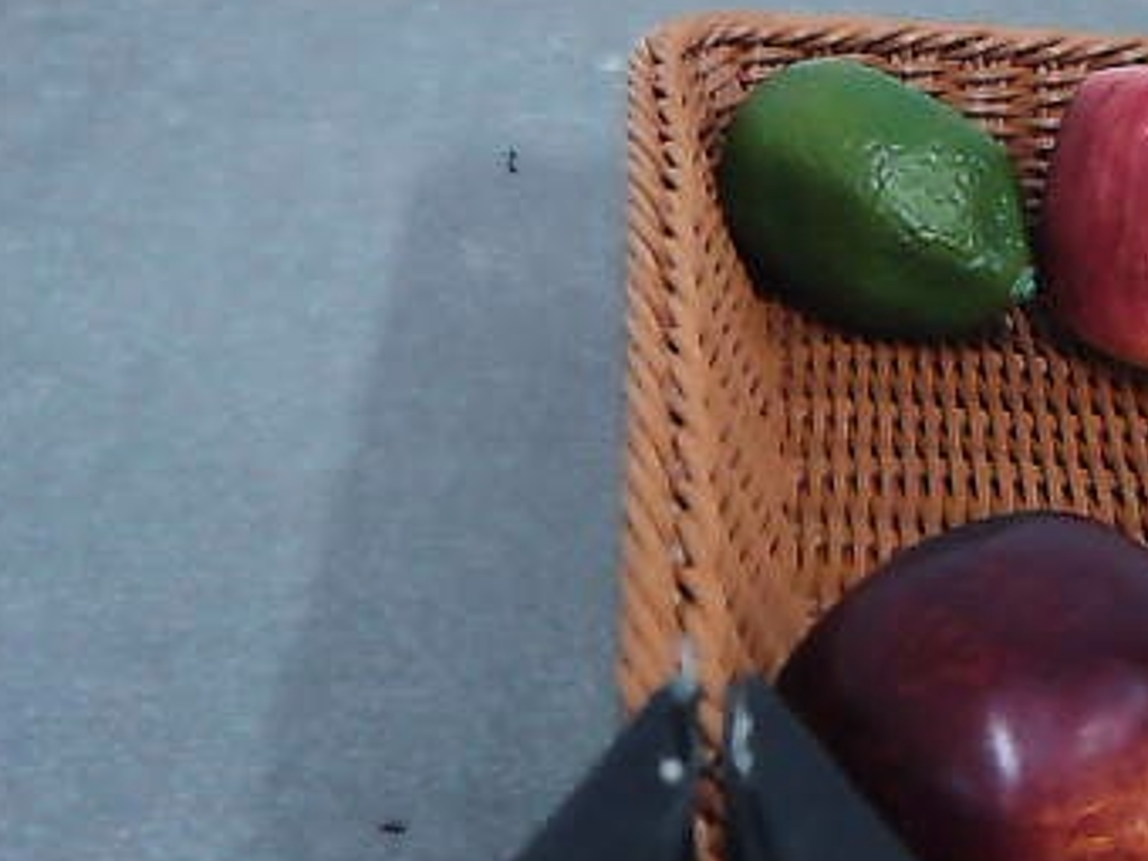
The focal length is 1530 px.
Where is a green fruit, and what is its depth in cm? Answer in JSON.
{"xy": [866, 194], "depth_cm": 34.9}
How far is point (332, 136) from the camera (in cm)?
47.3
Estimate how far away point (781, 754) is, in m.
0.11
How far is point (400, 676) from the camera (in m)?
0.29
